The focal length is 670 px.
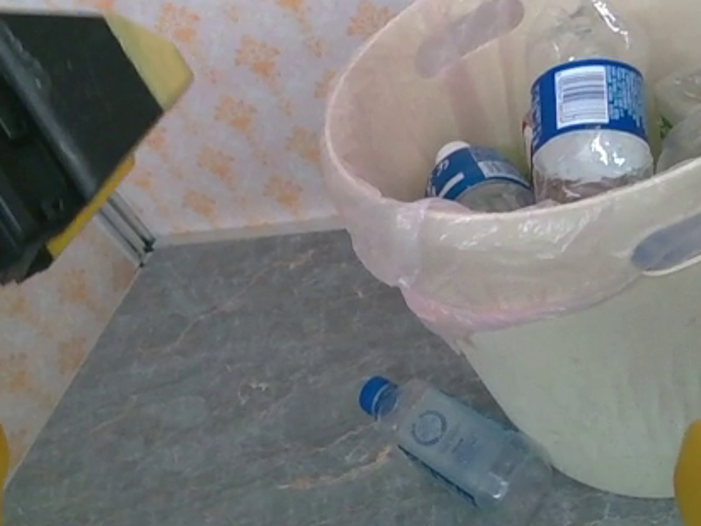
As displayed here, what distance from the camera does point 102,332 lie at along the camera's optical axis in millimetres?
873

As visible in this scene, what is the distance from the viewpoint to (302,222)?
2.822 ft

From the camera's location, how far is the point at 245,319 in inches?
30.27

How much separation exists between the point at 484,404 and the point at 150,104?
1.427ft

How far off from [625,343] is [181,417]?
507 mm

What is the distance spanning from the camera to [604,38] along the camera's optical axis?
13.41 inches

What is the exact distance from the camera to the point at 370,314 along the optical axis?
0.690 m

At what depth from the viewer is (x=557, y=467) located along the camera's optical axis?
499 mm

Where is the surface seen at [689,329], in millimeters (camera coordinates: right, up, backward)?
(160, -31, -318)

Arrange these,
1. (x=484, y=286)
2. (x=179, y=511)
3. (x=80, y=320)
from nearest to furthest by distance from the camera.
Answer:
(x=484, y=286)
(x=179, y=511)
(x=80, y=320)

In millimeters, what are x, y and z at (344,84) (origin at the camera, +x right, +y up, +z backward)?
(-4, 111, -407)

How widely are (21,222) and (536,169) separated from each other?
0.816ft

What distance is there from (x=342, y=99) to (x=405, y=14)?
0.088 metres

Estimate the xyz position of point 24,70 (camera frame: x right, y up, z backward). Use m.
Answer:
(-0.092, 0.054, -0.182)

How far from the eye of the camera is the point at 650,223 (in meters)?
0.259

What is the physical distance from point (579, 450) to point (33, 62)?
389 millimetres

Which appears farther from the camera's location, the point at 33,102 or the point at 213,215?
the point at 213,215

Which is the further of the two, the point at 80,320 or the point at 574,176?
the point at 80,320

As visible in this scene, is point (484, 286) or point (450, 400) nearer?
point (484, 286)

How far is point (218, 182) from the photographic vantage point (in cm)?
87.7

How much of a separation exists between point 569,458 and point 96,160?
1.263 ft

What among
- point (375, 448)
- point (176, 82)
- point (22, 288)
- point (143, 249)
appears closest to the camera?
point (176, 82)

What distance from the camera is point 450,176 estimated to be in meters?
0.406
